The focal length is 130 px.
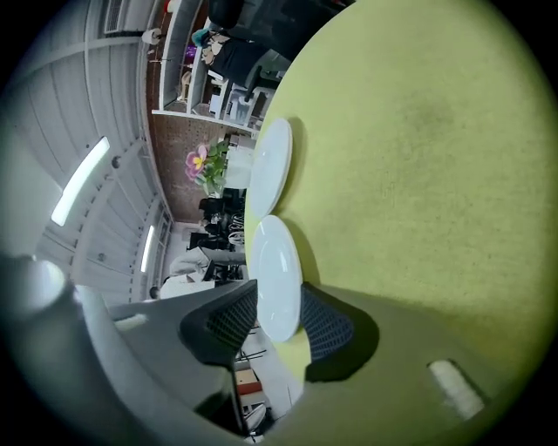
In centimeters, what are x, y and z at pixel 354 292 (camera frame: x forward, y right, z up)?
(6.4, 4.3, -4.2)

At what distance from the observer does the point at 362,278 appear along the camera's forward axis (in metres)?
0.061

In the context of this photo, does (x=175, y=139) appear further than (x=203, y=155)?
Yes

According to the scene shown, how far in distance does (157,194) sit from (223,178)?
15.116 ft

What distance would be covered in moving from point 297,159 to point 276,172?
0.091 ft

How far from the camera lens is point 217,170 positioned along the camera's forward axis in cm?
22.4

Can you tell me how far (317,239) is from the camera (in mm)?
96

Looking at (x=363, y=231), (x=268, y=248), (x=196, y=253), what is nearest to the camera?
(x=363, y=231)

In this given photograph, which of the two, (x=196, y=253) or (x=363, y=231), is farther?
(x=196, y=253)

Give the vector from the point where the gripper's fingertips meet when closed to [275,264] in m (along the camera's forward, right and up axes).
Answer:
(0.034, 0.003, 0.002)

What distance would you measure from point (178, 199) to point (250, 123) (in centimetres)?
323.4

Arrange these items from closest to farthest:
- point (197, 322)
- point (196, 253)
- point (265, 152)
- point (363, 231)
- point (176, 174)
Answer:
1. point (197, 322)
2. point (363, 231)
3. point (265, 152)
4. point (196, 253)
5. point (176, 174)

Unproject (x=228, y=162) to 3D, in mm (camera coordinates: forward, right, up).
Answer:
(231, -97, 107)

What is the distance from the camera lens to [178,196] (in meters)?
3.376

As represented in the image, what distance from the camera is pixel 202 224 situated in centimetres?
321.9

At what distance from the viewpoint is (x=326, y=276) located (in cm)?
8.4

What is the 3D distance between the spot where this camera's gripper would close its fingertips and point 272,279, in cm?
4.3

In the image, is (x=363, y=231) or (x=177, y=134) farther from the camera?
(x=177, y=134)

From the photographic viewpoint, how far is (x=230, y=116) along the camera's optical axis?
1405mm

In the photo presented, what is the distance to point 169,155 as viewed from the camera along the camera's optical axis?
7.397 feet

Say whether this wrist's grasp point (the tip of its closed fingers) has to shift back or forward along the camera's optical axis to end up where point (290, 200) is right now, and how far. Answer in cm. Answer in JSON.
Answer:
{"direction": "forward", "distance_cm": 3.0}

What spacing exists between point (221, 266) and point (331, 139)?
3472 millimetres

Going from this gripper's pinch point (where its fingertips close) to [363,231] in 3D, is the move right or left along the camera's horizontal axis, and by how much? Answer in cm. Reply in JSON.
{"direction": "right", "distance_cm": 5.3}

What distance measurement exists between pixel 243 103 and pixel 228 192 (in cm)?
228.3

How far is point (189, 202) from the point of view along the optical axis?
3.693 metres

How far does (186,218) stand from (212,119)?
417.6cm

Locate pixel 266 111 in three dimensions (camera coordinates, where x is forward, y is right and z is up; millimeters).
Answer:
(1877, -226, 1827)
